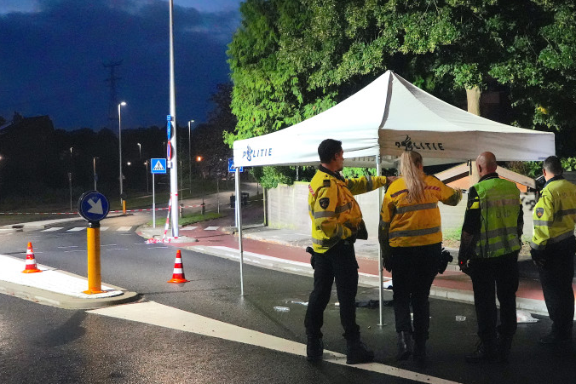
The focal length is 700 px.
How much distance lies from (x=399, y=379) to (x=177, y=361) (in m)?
2.17

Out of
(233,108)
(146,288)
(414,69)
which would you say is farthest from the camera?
(233,108)

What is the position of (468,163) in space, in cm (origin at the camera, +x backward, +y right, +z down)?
(-1920, 506, -82)

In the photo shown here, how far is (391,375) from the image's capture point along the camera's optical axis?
5956 millimetres

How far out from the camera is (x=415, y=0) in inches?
706

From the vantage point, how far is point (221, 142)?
51.8m

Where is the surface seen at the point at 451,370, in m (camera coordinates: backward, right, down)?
(-6.07, 1.46, 1.60)

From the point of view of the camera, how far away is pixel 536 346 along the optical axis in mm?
6970

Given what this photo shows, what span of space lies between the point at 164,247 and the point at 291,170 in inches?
295

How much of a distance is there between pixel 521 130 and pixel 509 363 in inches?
149

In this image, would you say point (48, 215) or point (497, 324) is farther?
point (48, 215)

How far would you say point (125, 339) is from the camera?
7.69 meters

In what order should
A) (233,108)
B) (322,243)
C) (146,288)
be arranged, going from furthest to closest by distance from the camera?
(233,108) > (146,288) > (322,243)

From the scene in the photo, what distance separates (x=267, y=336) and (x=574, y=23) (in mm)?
13138

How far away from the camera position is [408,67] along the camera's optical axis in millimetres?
20466

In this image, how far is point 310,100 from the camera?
24489mm

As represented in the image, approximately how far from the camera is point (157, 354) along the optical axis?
699cm

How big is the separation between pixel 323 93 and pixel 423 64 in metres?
4.91

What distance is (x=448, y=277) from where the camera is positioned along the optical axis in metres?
12.2

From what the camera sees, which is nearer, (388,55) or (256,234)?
(388,55)

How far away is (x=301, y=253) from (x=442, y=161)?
28.6ft

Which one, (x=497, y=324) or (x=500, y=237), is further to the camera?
(x=497, y=324)

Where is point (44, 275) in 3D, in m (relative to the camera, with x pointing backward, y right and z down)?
(-12.61, -4.23, 1.47)
